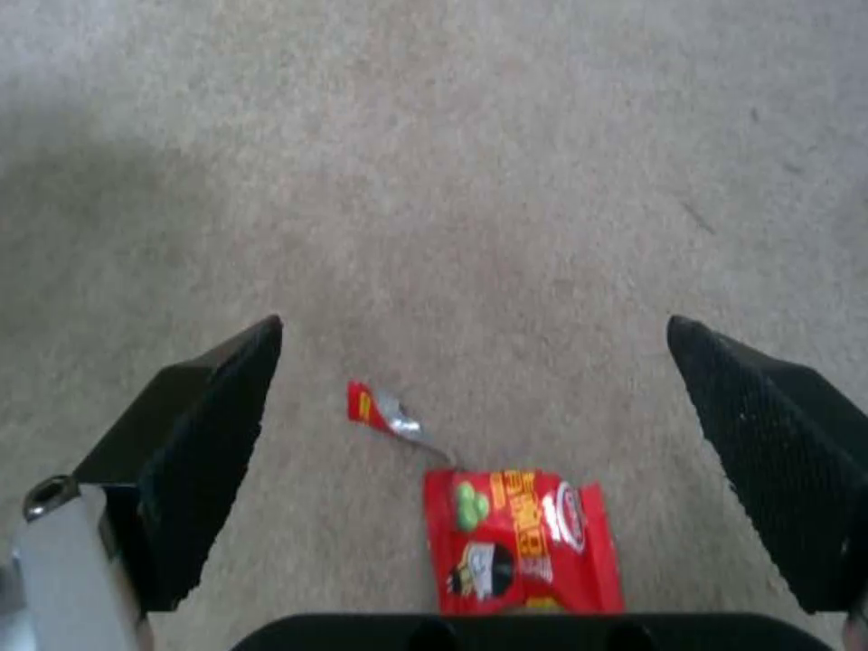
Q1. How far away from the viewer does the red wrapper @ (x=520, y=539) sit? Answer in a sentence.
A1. The z-distance from the camera to the red wrapper @ (x=520, y=539) is 0.174 m.

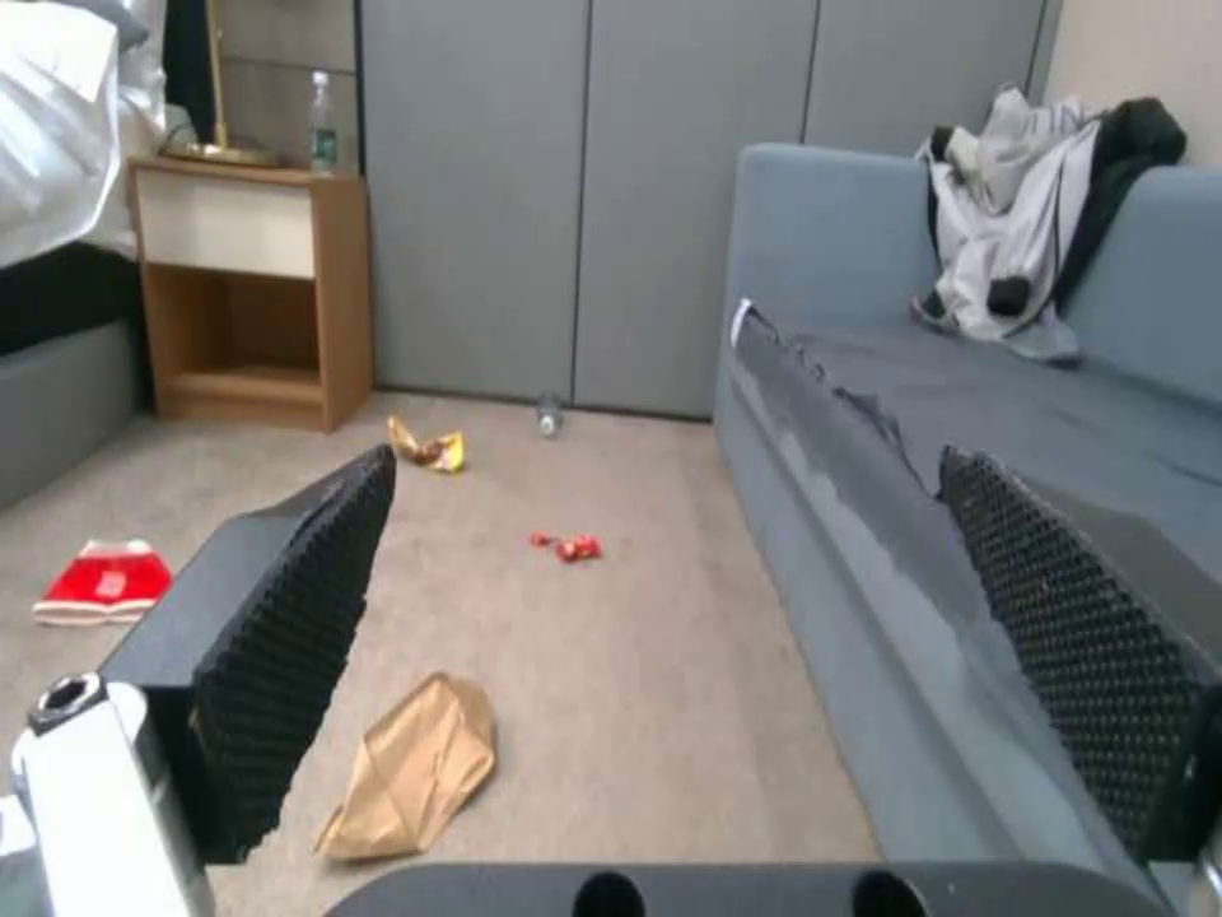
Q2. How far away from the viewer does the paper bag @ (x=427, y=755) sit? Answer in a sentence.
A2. The z-distance from the camera to the paper bag @ (x=427, y=755) is 0.682 m.

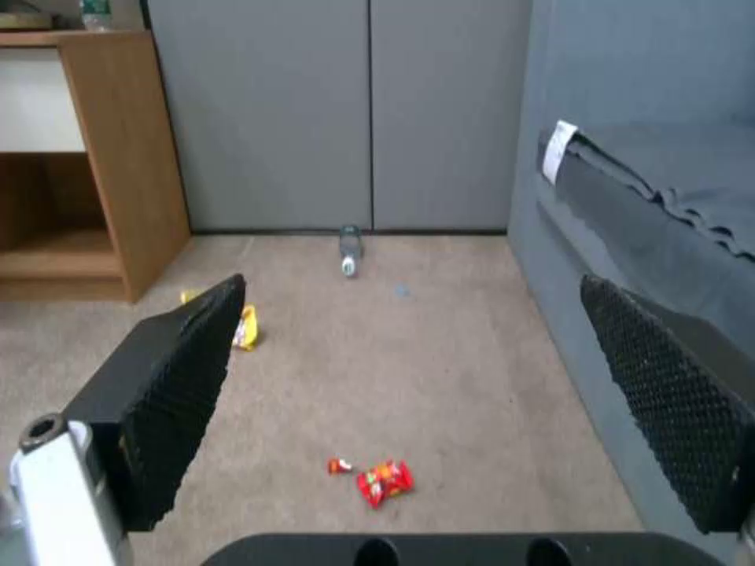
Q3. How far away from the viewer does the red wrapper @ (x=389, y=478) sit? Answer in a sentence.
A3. The z-distance from the camera to the red wrapper @ (x=389, y=478) is 0.563 m.

